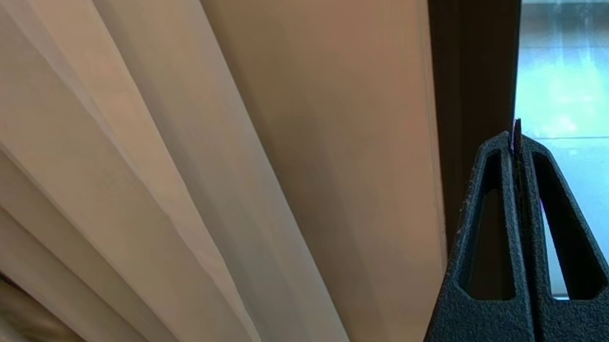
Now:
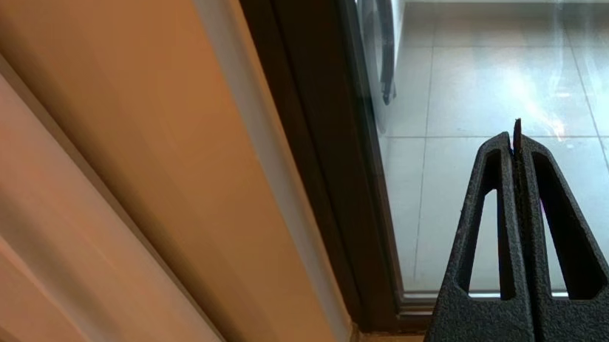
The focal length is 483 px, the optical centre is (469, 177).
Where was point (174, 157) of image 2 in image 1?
[341, 177]
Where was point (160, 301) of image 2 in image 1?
[320, 319]
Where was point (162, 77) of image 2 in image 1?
[352, 100]
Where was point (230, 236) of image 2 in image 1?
[374, 251]
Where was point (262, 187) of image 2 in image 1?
[419, 203]
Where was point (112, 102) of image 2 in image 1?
[296, 125]
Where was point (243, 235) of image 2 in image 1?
[387, 250]
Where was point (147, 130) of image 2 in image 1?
[322, 151]
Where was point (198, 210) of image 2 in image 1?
[350, 227]
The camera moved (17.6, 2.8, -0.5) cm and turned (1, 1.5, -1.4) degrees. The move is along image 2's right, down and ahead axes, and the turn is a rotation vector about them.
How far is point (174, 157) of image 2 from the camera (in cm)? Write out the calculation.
In image 1: (341, 177)
Lens distortion: small
Corrected for the turn = (341, 177) rotated by (-1, -1.5, 1.4) degrees = (327, 182)
Disparity in x = 327 − 174 = 153 px
Pixels from centre = 327 − 469 = -142 px
Depth = (focal length × move right − pixels from centre × move ahead) ÷ disparity = (483 × 17.6 − (-142) × (-0.5)) ÷ 153 = (8500.8 − 71) ÷ 153 = 8429.8 ÷ 153 = 55.1 cm
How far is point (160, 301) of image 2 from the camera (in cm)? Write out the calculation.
In image 1: (320, 319)
Lens distortion: small
Corrected for the turn = (320, 319) rotated by (-1, -1.5, 1.4) degrees = (302, 326)
Disparity in x = 302 − 160 = 142 px
Pixels from centre = 302 − 469 = -167 px
Depth = (focal length × move right − pixels from centre × move ahead) ÷ disparity = (483 × 17.6 − (-167) × (-0.5)) ÷ 142 = (8500.8 − 83.5) ÷ 142 = 8417.3 ÷ 142 = 59.3 cm
